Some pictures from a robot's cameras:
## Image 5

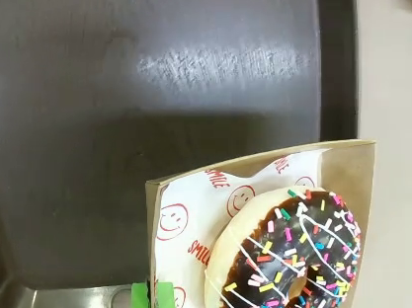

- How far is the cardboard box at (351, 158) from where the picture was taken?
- Somewhere near 18.9 centimeters.
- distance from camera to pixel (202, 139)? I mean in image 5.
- Roughly 24.8 centimeters.
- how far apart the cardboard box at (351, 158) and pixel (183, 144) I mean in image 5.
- Looks like 11.2 centimeters.
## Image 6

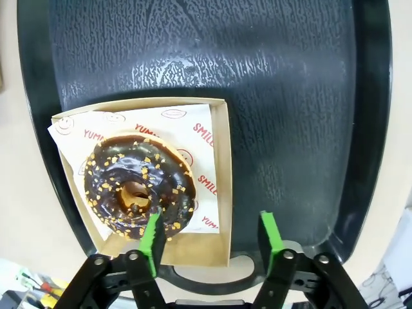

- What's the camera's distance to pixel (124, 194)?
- Maybe 15.8 centimeters.
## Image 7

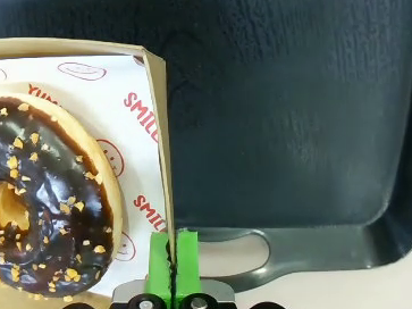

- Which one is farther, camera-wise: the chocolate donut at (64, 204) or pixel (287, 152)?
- That's pixel (287, 152).
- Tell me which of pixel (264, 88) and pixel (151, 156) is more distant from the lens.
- Pixel (264, 88) is further away.
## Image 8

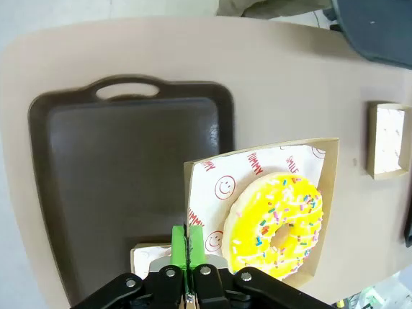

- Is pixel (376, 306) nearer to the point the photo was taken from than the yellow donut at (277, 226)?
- no
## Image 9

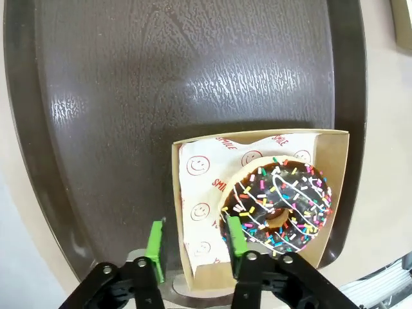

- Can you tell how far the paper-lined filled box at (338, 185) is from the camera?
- The camera is 17.0 centimeters from the paper-lined filled box at (338, 185).
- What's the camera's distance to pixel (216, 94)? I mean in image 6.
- Around 16.3 centimeters.
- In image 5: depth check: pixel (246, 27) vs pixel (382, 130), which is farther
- Pixel (382, 130).
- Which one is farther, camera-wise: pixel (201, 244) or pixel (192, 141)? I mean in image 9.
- That's pixel (201, 244).
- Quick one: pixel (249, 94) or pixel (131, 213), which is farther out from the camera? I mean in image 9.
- Pixel (131, 213) lies farther out.
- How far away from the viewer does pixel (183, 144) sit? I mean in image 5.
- Its depth is about 24.6 centimeters.
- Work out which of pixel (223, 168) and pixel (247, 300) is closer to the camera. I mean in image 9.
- pixel (247, 300)
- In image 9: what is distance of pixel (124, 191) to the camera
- 19.8 centimeters.
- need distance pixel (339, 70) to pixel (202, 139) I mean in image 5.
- Around 11.1 centimeters.
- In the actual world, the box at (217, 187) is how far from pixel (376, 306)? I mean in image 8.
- Best guess: 97.8 centimeters.
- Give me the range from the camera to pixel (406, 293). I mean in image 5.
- Roughly 34.6 centimeters from the viewpoint.
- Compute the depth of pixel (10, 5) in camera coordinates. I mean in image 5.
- 19.8 centimeters from the camera.
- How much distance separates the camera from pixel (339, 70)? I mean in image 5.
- About 24.2 centimeters from the camera.
